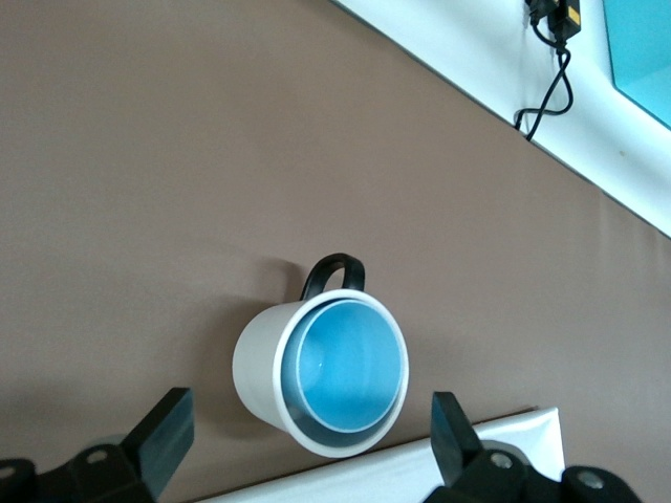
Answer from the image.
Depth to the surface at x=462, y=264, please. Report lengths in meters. 0.431
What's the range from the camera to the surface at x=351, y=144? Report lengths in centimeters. 37.6
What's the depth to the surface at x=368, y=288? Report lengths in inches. 14.2
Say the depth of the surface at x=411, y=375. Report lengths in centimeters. 36.9
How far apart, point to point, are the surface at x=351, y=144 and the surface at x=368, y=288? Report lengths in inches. 5.3
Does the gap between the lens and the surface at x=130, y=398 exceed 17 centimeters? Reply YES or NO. YES
